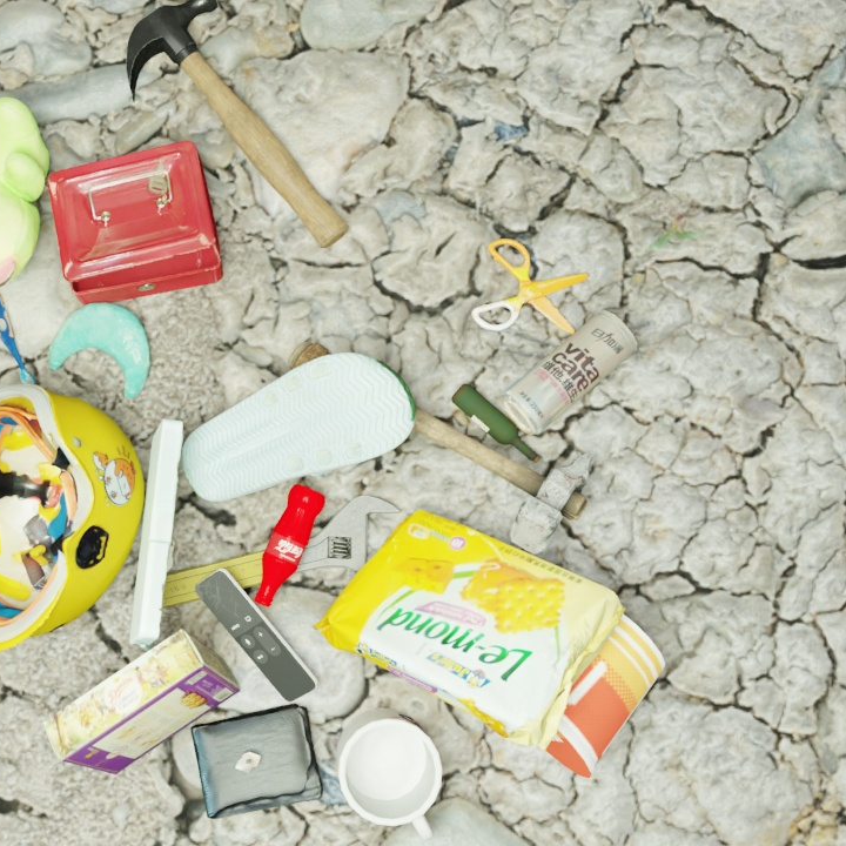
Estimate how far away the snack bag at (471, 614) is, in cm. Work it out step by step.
Opposite edges: (366, 561), (579, 675)
Physical size across the line of sight ≈ 21.6 cm
Size in the image = √((579 − 366)² + (675 − 561)²) = 242 px
Focal length ≈ 1080 px
Distance = focal length × physical size ÷ size in the image = 1080 × 21.6 ÷ 242 = 96.4 cm
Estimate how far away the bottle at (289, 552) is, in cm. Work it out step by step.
Opposite edges: (311, 488), (259, 604)
Physical size across the line of sight ≈ 12.2 cm
Size in the image = √((311 − 259)² + (604 − 488)²) = 127 px
Distance = focal length × physical size ÷ size in the image = 1080 × 12.2 ÷ 127 = 103.7 cm
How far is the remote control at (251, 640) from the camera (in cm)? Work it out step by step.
Opposite edges: (208, 575), (307, 693)
Physical size across the line of sight ≈ 14.8 cm
Size in the image = √((307 − 208)² + (693 − 575)²) = 154 px
Distance = focal length × physical size ÷ size in the image = 1080 × 14.8 ÷ 154 = 103.8 cm
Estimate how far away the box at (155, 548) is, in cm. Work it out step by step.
Opposite edges: (169, 419), (144, 649)
Physical size across the line of sight ≈ 21.2 cm
Size in the image = √((169 − 144)² + (649 − 419)²) = 231 px
Distance = focal length × physical size ÷ size in the image = 1080 × 21.2 ÷ 231 = 99.1 cm
